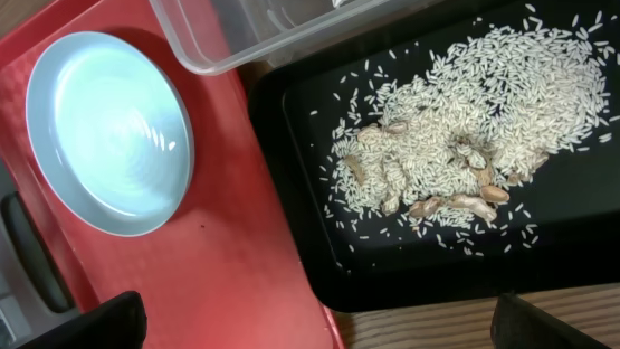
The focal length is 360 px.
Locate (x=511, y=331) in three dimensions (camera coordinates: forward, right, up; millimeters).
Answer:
(85, 48, -38)

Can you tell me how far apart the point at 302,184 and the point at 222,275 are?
5.24 inches

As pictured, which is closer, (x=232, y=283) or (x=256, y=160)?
(x=256, y=160)

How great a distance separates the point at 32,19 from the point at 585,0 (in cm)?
42.8

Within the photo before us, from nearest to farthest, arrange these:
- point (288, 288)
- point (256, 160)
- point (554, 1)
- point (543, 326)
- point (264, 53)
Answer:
point (543, 326)
point (264, 53)
point (554, 1)
point (256, 160)
point (288, 288)

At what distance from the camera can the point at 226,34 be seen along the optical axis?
0.28 m

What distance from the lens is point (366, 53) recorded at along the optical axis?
25.4cm

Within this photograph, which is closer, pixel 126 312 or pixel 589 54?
pixel 126 312

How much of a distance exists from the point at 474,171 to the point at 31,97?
0.40 meters

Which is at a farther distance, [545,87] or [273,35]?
[273,35]

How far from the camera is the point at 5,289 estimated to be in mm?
385

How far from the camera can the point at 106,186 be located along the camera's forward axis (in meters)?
0.36

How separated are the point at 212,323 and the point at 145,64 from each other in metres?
0.26

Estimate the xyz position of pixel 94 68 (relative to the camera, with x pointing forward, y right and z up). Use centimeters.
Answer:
(32.9, -19.4, 9.5)

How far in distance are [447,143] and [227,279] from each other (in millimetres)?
237

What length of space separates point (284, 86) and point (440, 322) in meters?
0.23

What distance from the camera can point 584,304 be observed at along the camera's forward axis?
9.95 inches

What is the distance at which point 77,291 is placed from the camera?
416 mm

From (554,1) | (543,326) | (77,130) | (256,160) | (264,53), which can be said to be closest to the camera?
(543,326)

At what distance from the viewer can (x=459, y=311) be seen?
285mm

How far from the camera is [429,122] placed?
253 mm

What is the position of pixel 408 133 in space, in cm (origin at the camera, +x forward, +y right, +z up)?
(26.0, 7.1, 2.9)

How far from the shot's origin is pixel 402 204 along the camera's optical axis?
0.905 feet
